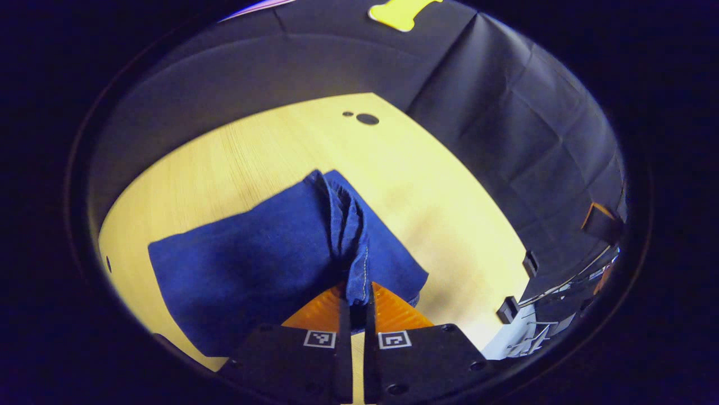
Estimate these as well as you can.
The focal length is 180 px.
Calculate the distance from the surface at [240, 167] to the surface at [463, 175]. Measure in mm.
451 mm
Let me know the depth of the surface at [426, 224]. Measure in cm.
27.4 cm
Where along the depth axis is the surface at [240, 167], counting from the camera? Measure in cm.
24.3 cm
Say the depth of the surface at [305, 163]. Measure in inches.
11.0 in
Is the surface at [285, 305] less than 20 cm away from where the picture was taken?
Yes
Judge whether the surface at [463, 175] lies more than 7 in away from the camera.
Yes
